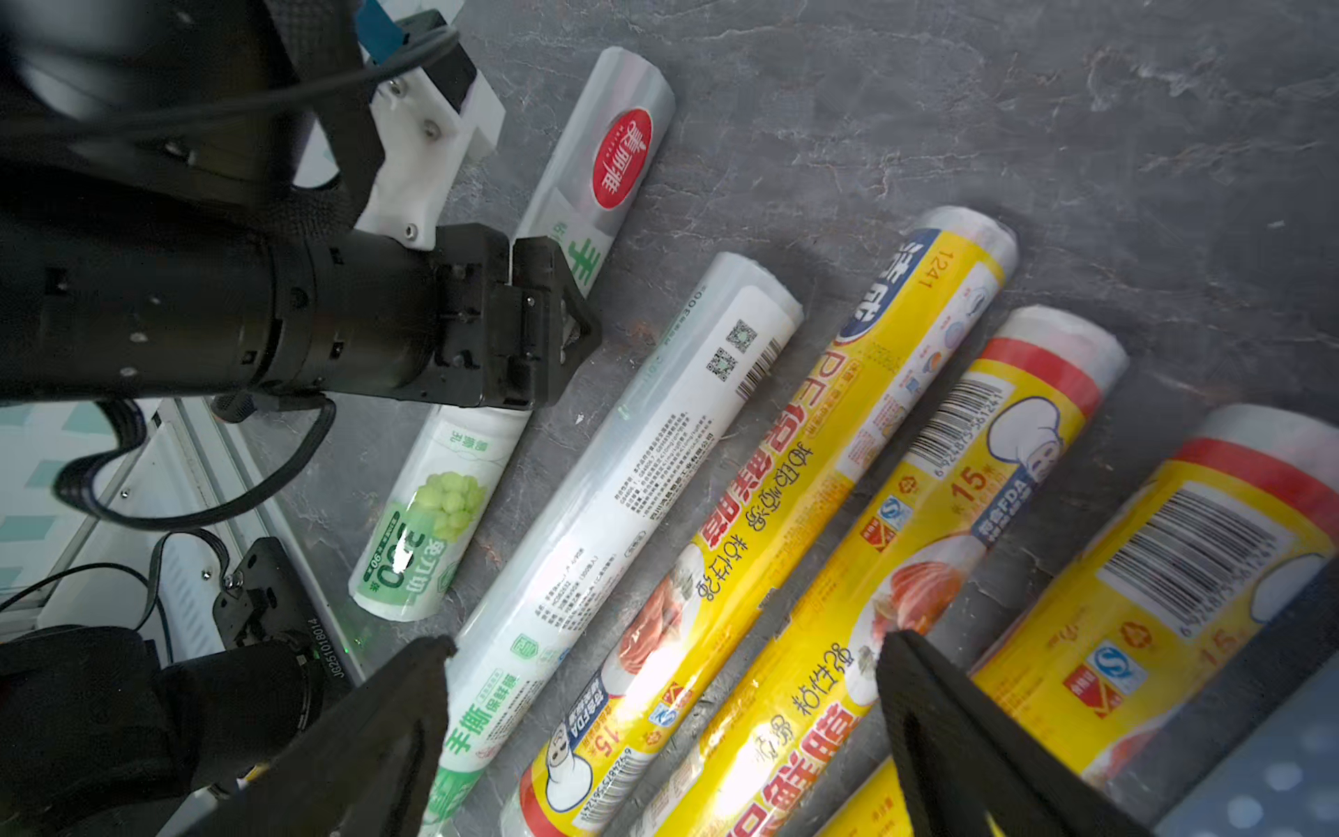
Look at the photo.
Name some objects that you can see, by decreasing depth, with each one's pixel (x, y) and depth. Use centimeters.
- white plastic bag roll: [434, 508], 25.1 cm
- white plastic bag roll: [728, 334], 19.7 cm
- yellow plastic wrap roll: [913, 317], 18.1 cm
- yellow plastic wrap roll: [992, 441], 16.4 cm

